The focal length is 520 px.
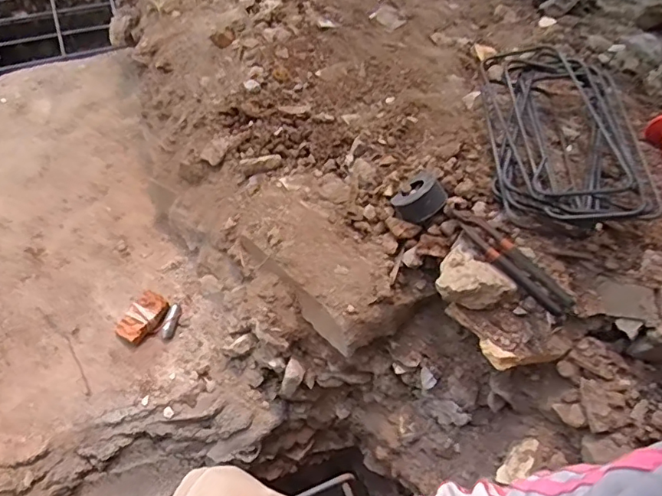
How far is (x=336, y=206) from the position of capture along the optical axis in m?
0.939

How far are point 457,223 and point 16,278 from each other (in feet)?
2.955

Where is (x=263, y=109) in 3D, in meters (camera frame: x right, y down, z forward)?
(-0.140, -0.288, 1.061)

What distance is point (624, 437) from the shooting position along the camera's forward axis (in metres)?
0.814

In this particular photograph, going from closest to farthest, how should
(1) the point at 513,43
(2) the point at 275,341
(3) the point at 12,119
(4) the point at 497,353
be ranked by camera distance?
(4) the point at 497,353 → (2) the point at 275,341 → (1) the point at 513,43 → (3) the point at 12,119

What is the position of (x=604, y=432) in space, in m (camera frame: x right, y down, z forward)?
(0.418, 0.284, 0.818)

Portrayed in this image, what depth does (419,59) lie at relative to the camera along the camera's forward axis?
1156 mm

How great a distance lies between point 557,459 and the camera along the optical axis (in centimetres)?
86.5

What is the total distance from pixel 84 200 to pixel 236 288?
0.534m

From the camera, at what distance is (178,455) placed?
93.4cm

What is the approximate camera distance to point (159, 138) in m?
1.156

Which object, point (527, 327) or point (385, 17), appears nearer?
point (527, 327)

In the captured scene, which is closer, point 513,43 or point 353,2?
point 513,43

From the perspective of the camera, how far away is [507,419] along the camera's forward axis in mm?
926

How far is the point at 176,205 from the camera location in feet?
3.593

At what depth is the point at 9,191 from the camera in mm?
1249

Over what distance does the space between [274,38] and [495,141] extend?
0.580 m

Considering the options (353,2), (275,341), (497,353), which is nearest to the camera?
(497,353)

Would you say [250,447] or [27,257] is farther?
[27,257]

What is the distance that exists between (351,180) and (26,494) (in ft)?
2.558

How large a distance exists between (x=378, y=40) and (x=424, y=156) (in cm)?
37.4

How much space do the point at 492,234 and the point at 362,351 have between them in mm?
296

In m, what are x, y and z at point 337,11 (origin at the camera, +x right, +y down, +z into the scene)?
(0.015, -0.577, 1.261)
